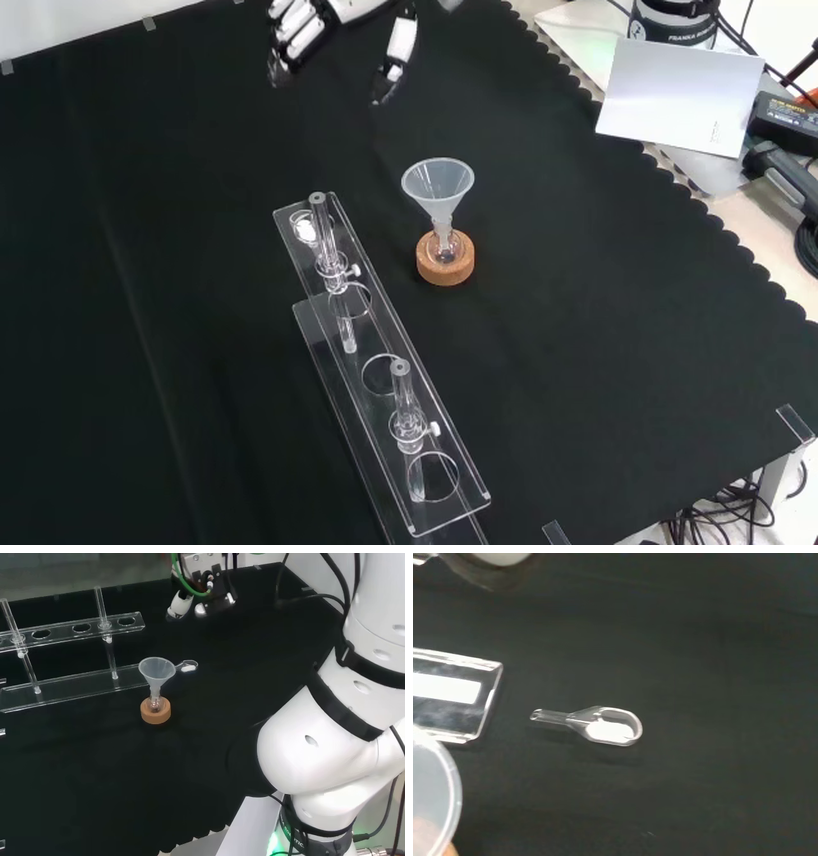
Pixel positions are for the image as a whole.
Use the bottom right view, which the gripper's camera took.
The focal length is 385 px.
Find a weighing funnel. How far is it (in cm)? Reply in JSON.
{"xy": [596, 725], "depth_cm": 37.9}
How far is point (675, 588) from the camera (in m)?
0.552
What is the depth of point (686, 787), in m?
0.368
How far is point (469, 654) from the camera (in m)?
0.416
